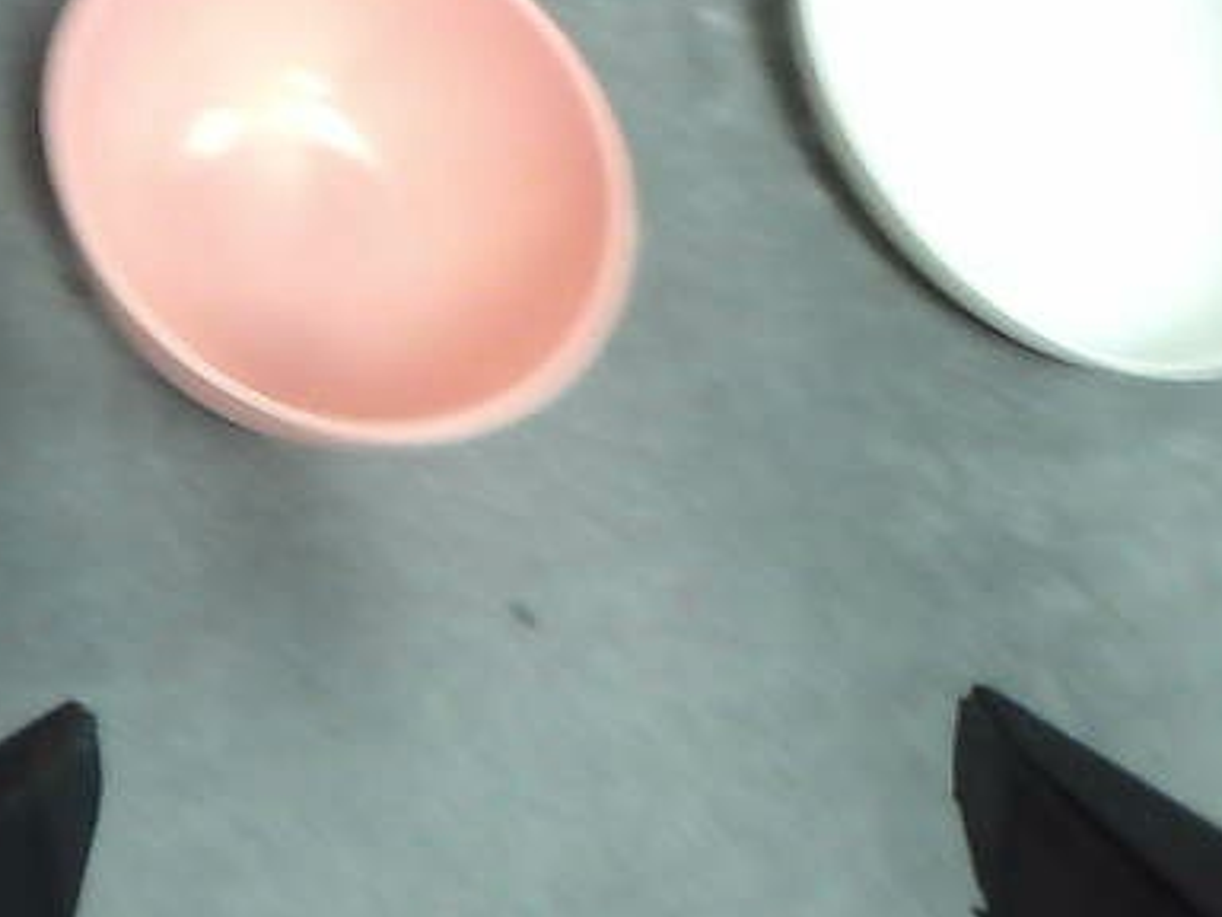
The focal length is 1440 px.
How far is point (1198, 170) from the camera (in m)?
0.479
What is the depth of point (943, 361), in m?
0.418
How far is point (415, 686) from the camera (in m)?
0.323
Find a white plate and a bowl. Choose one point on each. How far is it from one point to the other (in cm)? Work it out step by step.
White plate: pixel (1058, 71), depth ~ 47.0 cm
Bowl: pixel (342, 183), depth ~ 34.4 cm
Offset across the image ~ 22.2 cm
Depth offset = 47.0 - 34.4 = 12.6 cm
Total distance = sqrt(offset across the image**2 + depth offset**2) = sqrt(22.2**2 + 12.6**2) = 25.5 cm
